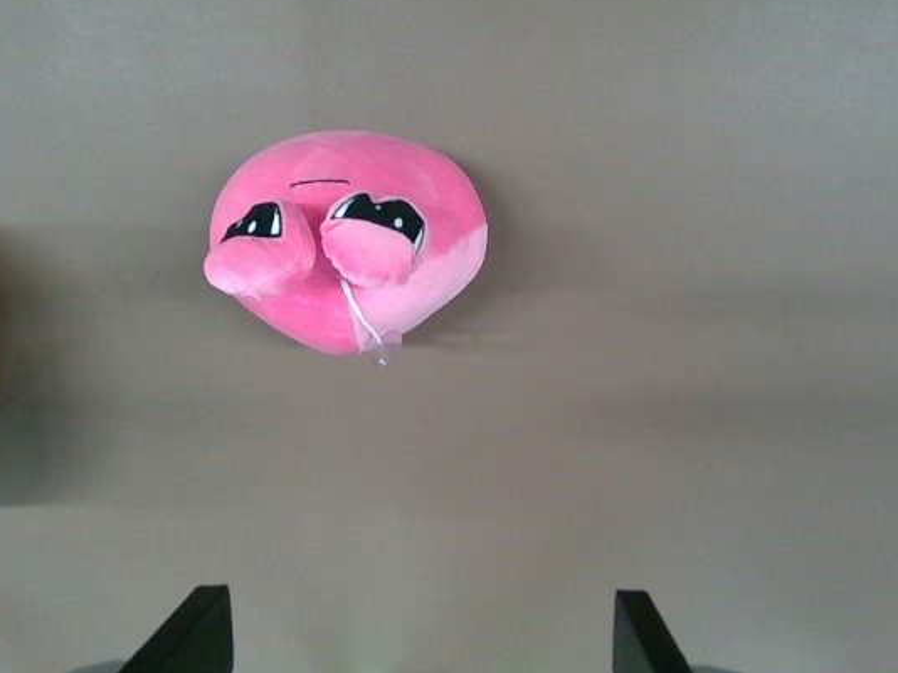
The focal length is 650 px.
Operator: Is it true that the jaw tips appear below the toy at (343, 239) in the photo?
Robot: yep
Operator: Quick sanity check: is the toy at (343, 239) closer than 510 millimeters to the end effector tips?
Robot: yep
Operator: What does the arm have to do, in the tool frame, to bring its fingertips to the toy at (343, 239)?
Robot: left: 53 millimeters, up: 105 millimeters, forward: 182 millimeters
